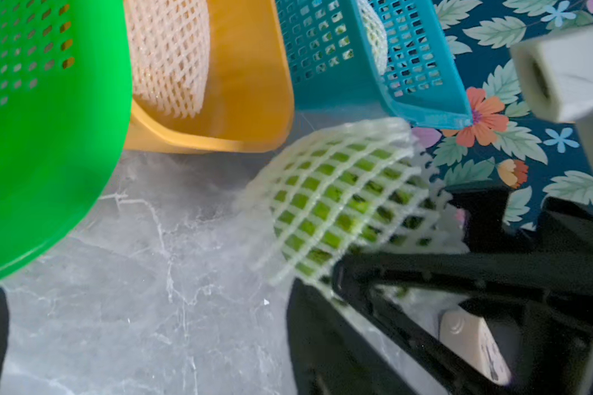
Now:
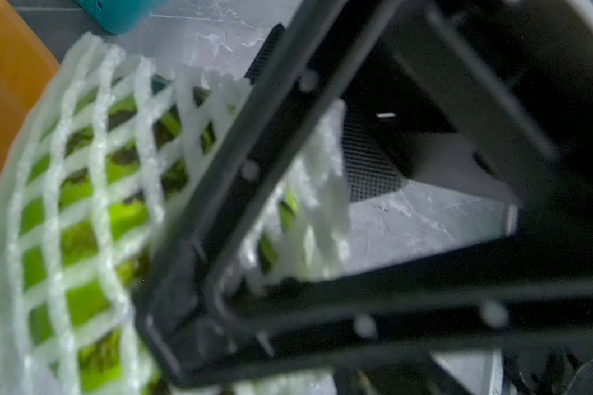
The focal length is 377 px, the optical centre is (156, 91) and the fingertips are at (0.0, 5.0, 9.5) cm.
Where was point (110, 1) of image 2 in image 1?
[321, 80]
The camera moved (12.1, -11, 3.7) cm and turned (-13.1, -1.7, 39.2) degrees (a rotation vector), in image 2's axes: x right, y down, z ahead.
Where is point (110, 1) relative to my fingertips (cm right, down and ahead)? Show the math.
In image 1: (321, 80)
Lens distortion: small
Corrected for the turn = (321, 80) rotated by (13.1, 1.7, -39.2) degrees = (268, -119)
Parallax in x = 268 - 110 = 158 px
Pixels from centre = 268 - 156 = 112 px
Depth = (focal length * move right - pixels from centre * move ahead) / parallax = (377 * 12.1 - 112 * 3.7) / 158 = (4561.7 - 414.4) / 158 = 4147.3 / 158 = 26.2 cm
Right of the camera ~ -3.2 cm
Down from the camera ~ -5.9 cm
From the fingertips = (right, down, depth) - fingertips = (-3.2, -5.9, 26.2) - (0.0, 5.0, 9.5) = (-3.2, -10.9, 16.7) cm
Between the fingers? no
